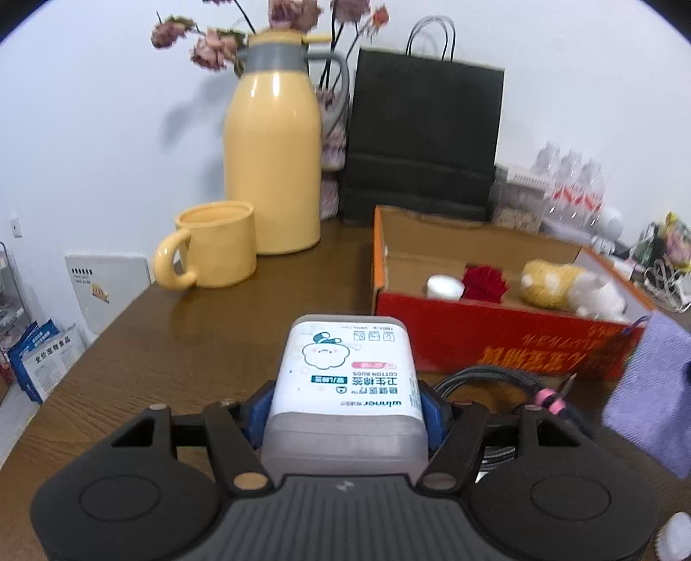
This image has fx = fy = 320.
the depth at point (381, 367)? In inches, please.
4.8 in, roughly.

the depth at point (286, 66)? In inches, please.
12.4 in, roughly.

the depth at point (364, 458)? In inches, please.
3.6 in, roughly.

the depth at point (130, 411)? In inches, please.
7.4 in, roughly.

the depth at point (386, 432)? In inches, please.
3.9 in, roughly.

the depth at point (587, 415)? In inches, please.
8.0 in, roughly.

